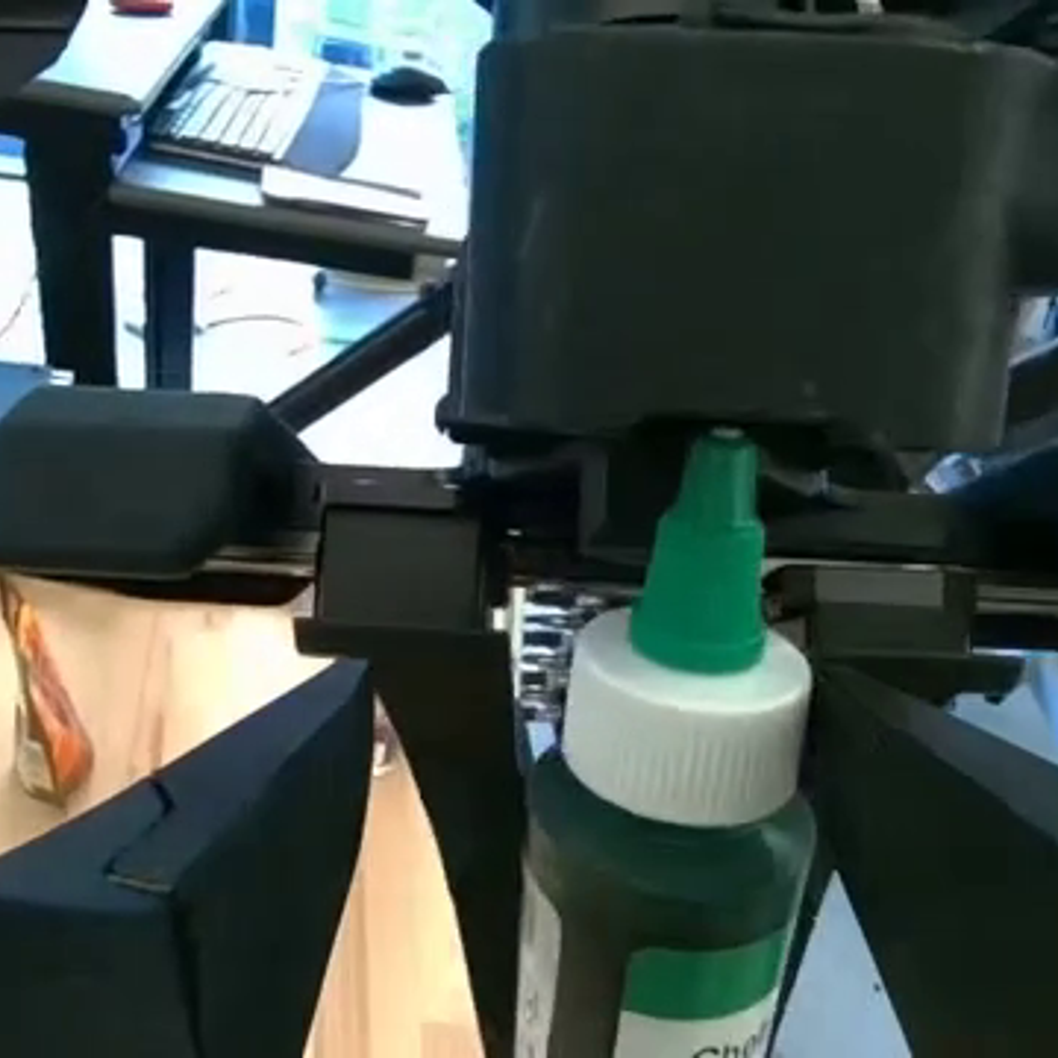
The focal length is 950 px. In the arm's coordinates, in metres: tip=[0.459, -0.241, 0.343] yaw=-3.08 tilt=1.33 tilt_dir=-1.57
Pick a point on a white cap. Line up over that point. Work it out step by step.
White cap: at (686, 724)
Going straight down, the gripper lands at: (588, 704)
Gap right in the picture: about 0.007 m
Gap up in the picture: about -0.008 m
Picture right, in the arm's axes = (cos(yaw), sin(yaw)) = (cos(-3.08), sin(-3.08)) = (-0.998, -0.062)
Picture up, in the arm's axes = (-sin(yaw), cos(yaw)) = (0.062, -0.998)
Move = gap right * picture right + gap up * picture up = 0.007 * (-0.998, -0.062) + (-0.008) * (0.062, -0.998) = (-0.007, 0.008) m
Goal = tip + move = (0.459, -0.241) + (-0.007, 0.008) = (0.452, -0.233) m
Length of the move = sqrt((-0.007)^2 + 0.008^2) = 0.011 m
Lined up to begin with (within 0.02 m)? 0.011 < 0.02, so yes
